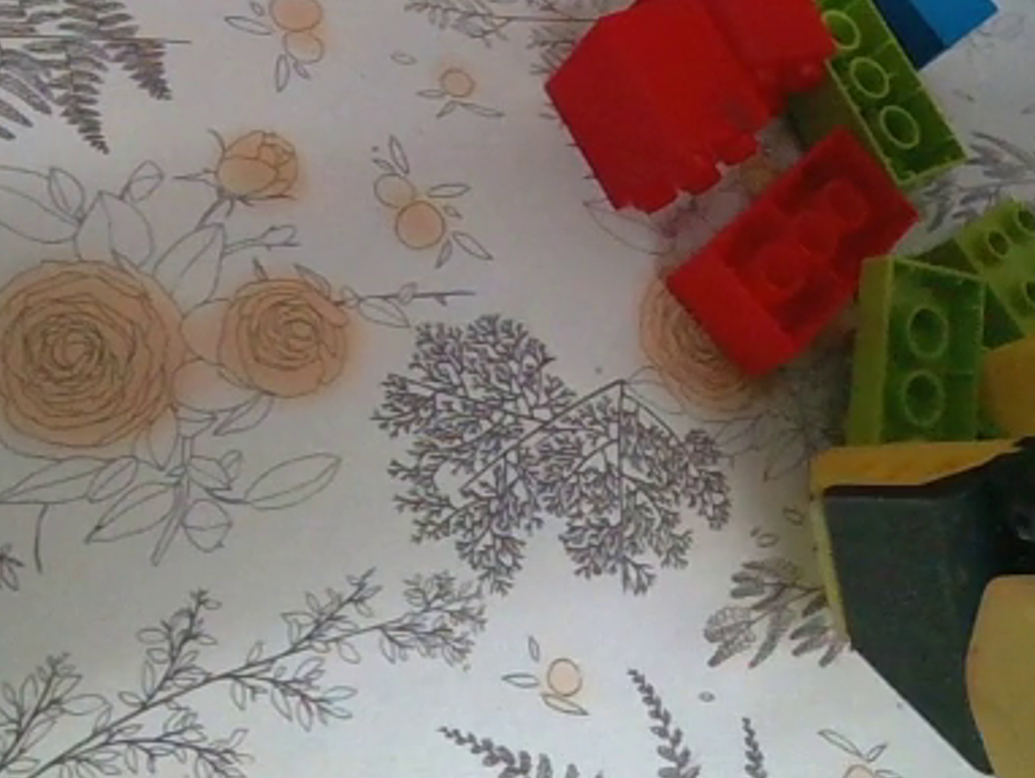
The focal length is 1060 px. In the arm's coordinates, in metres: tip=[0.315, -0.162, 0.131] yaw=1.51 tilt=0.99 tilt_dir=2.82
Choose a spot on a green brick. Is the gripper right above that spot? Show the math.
Green brick: at (871, 93)
Where the gripper would land: (233, 731)
Offset right in the picture: about 0.154 m
Offset up in the picture: about 0.159 m
Picture right, in the arm's axes = (cos(yaw), sin(yaw)) = (cos(1.51), sin(1.51)) = (0.061, 0.998)
Picture up, in the arm's axes = (-sin(yaw), cos(yaw)) = (-0.998, 0.061)
Move = offset right * picture right + offset up * picture up = 0.154 * (0.061, 0.998) + 0.159 * (-0.998, 0.061) = (-0.149, 0.163) m
Target = tip + move = (0.315, -0.162) + (-0.149, 0.163) = (0.166, 0.001) m
Distance to move = sqrt((-0.149)^2 + 0.163^2) = 0.221 m
Lined up (within 0.02 m)? 0.221 >= 0.02, so no
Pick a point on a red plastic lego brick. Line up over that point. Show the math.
Red plastic lego brick: at (776, 275)
Where the gripper would land: (233, 731)
Offset right in the picture: about 0.115 m
Offset up in the picture: about 0.099 m
Picture right, in the arm's axes = (cos(yaw), sin(yaw)) = (cos(1.51), sin(1.51)) = (0.061, 0.998)
Picture up, in the arm's axes = (-sin(yaw), cos(yaw)) = (-0.998, 0.061)
Move = offset right * picture right + offset up * picture up = 0.115 * (0.061, 0.998) + 0.099 * (-0.998, 0.061) = (-0.092, 0.121) m
Target = tip + move = (0.315, -0.162) + (-0.092, 0.121) = (0.223, -0.041) m
Distance to move = sqrt((-0.092)^2 + 0.121^2) = 0.152 m
Lined up already (within 0.02 m)? 0.152 >= 0.02, so no
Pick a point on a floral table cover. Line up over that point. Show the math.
Floral table cover: at (101, 242)
Where the gripper would land: (233, 731)
Offset right in the picture: about -0.036 m
Offset up in the picture: about 0.091 m
Picture right, in the arm's axes = (cos(yaw), sin(yaw)) = (cos(1.51), sin(1.51)) = (0.061, 0.998)
Picture up, in the arm's axes = (-sin(yaw), cos(yaw)) = (-0.998, 0.061)
Move = offset right * picture right + offset up * picture up = -0.036 * (0.061, 0.998) + 0.091 * (-0.998, 0.061) = (-0.093, -0.030) m
Target = tip + move = (0.315, -0.162) + (-0.093, -0.030) = (0.222, -0.192) m
Distance to move = sqrt((-0.093)^2 + (-0.030)^2) = 0.098 m
Lined up already (within 0.02 m)? 0.098 >= 0.02, so no
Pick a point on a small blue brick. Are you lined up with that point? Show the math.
Small blue brick: at (933, 4)
Where the gripper would land: (233, 731)
Offset right in the picture: about 0.174 m
Offset up in the picture: about 0.188 m
Picture right, in the arm's axes = (cos(yaw), sin(yaw)) = (cos(1.51), sin(1.51)) = (0.061, 0.998)
Picture up, in the arm's axes = (-sin(yaw), cos(yaw)) = (-0.998, 0.061)
Move = offset right * picture right + offset up * picture up = 0.174 * (0.061, 0.998) + 0.188 * (-0.998, 0.061) = (-0.177, 0.185) m
Target = tip + move = (0.315, -0.162) + (-0.177, 0.185) = (0.138, 0.023) m
Distance to move = sqrt((-0.177)^2 + 0.185^2) = 0.256 m
Lined up (within 0.02 m)? 0.256 >= 0.02, so no
